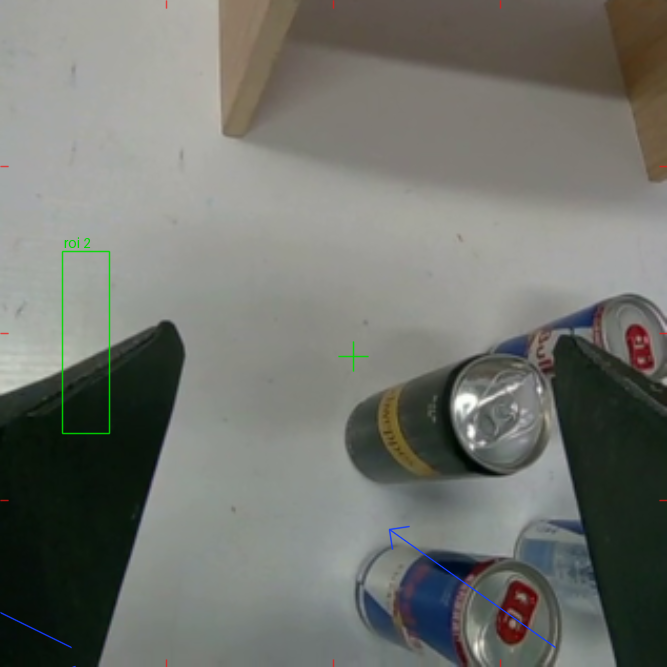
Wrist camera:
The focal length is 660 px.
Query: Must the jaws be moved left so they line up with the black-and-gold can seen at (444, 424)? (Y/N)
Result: N.
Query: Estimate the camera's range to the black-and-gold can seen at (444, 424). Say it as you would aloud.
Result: Twenty-nine centimetres.
